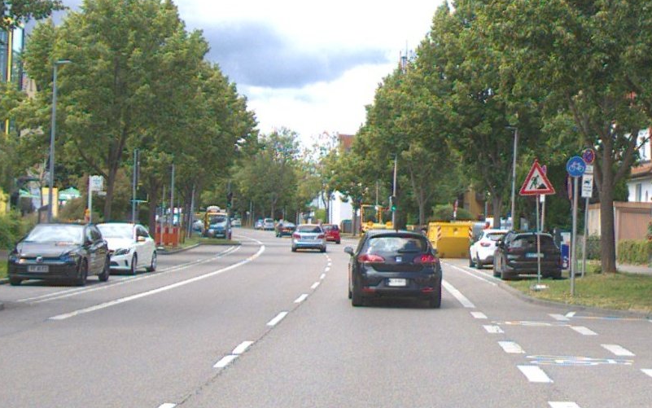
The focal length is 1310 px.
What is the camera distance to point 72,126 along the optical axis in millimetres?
46752

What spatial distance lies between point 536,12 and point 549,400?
14439mm

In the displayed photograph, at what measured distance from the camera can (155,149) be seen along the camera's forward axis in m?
62.2

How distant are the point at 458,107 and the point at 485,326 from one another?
44.3m

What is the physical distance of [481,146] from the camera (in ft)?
217

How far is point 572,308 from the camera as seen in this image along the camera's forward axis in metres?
25.3

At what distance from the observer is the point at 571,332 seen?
19425 mm

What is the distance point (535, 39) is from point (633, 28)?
208cm

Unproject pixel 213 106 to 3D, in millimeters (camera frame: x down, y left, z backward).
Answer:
(-4413, 5274, -63083)

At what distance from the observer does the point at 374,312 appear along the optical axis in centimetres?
2361

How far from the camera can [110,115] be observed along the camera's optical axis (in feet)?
159

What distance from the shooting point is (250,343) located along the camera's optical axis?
17.3 metres

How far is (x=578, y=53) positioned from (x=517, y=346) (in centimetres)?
1016

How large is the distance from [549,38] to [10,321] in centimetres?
1142

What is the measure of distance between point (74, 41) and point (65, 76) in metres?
1.42

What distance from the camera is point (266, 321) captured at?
69.5ft

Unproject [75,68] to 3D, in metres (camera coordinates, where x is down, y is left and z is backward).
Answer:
(-4.54, 8.81, -47.51)

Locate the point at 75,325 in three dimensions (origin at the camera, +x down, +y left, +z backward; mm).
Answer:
(1739, 3739, -20142)
